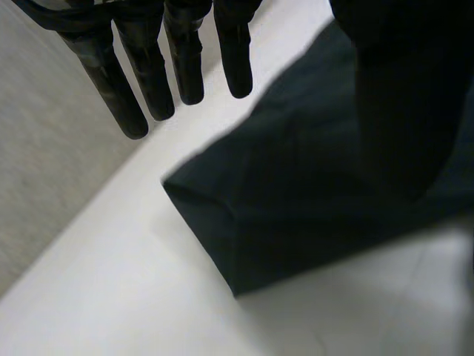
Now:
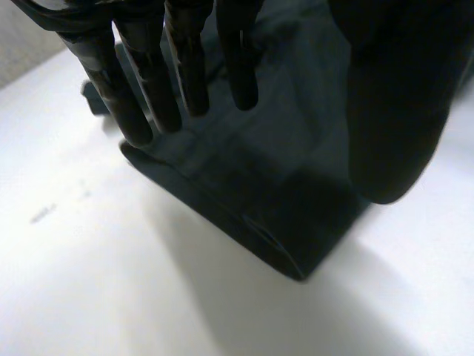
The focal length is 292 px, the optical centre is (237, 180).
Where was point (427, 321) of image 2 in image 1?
out of view
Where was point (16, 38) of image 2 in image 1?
[31, 211]
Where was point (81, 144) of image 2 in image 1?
out of view
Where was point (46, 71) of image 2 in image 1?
[71, 242]
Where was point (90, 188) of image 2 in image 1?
out of view
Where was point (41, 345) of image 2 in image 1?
out of view
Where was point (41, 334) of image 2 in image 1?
out of view
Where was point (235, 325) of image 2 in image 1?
out of view
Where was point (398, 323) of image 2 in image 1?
out of view
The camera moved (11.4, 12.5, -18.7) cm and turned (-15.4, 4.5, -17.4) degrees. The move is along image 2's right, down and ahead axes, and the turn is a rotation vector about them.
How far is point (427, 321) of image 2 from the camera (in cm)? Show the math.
Same point in image 1: out of view, so can't triangulate
Estimated depth ≈ 13.9 cm
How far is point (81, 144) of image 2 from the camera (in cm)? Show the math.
Same point in image 1: out of view, so can't triangulate
Estimated depth ≈ 33.9 cm
